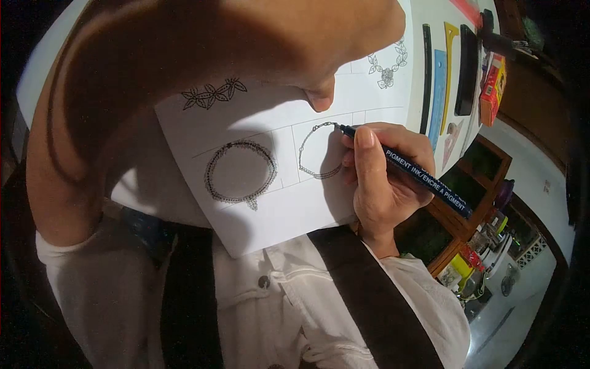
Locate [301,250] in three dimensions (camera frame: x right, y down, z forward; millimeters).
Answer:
(13, 84, 225)

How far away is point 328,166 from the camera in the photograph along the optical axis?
0.570 feet

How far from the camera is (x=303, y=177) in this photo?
6.76 inches

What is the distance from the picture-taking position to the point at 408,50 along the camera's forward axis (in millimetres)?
123

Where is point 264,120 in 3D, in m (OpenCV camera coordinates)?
(-0.019, -0.044, 0.129)

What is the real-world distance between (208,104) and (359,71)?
0.394 ft

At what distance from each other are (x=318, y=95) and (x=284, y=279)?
0.569 feet

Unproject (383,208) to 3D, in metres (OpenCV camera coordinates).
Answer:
(0.077, 0.022, 0.145)

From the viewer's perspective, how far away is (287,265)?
199 mm

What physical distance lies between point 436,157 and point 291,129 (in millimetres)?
269

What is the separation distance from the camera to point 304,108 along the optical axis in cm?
13.5

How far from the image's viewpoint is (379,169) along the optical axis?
12.7 centimetres

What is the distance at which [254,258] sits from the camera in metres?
0.207

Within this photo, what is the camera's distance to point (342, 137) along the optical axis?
15.5cm

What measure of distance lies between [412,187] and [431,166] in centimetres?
2.4

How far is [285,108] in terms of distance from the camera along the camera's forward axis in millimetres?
130
